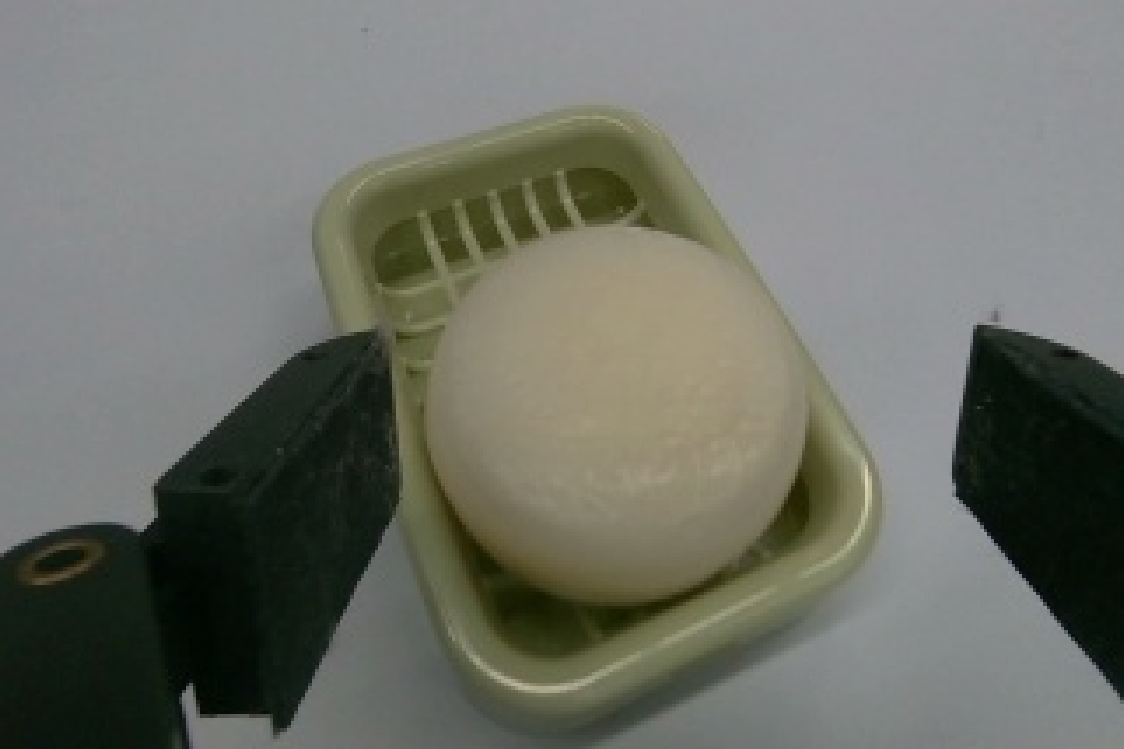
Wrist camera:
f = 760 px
To fit around the round cream soap at (618, 411), the fingers should spread 69 mm.
In this image, the depth of the green soap dish at (838, 502) is roughly 139 mm.
The round cream soap at (618, 411) appears at a camera distance of 126 mm.
